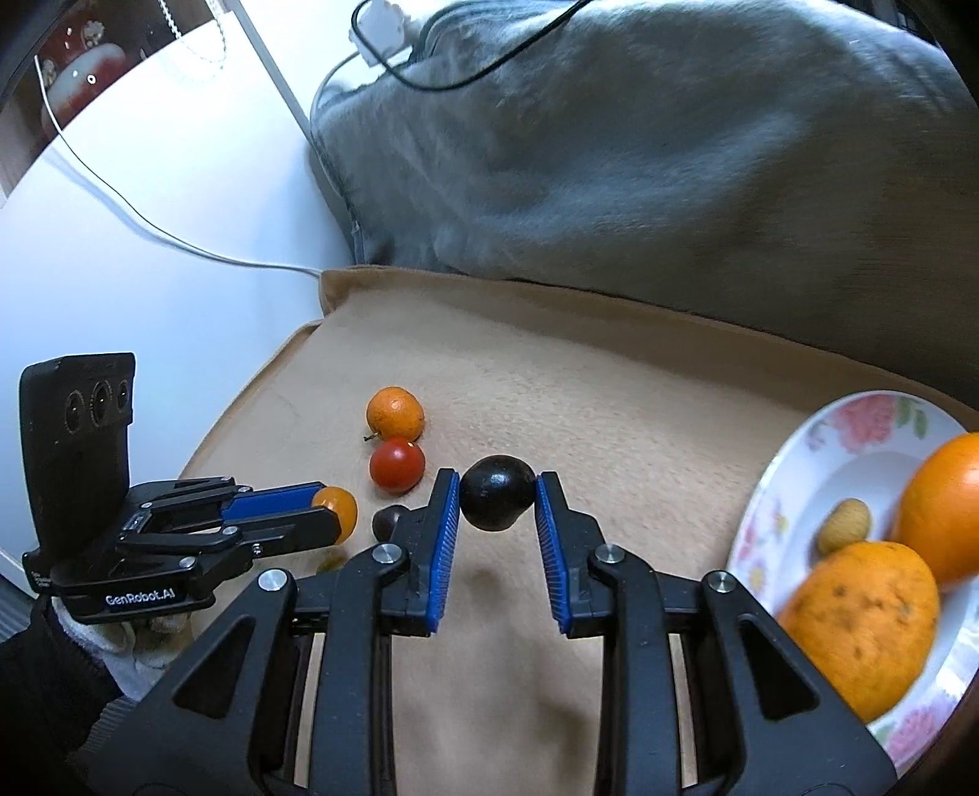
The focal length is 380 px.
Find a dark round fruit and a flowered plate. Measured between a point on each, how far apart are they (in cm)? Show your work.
Dark round fruit: pixel (496, 501), depth: about 11.8 cm
Flowered plate: pixel (790, 484), depth: about 11.2 cm
Offset across the image: about 11.8 cm
Depth offset = 11.8 - 11.2 = 0.6 cm
Distance = sqrt(offset across the image^2 + depth offset^2) = sqrt(11.8^2 + 0.6^2) = 11.8 cm
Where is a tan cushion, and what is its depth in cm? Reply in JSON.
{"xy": [612, 392], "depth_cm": 19.9}
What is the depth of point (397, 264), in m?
0.354
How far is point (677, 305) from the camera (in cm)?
18.6
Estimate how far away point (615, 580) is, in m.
0.070
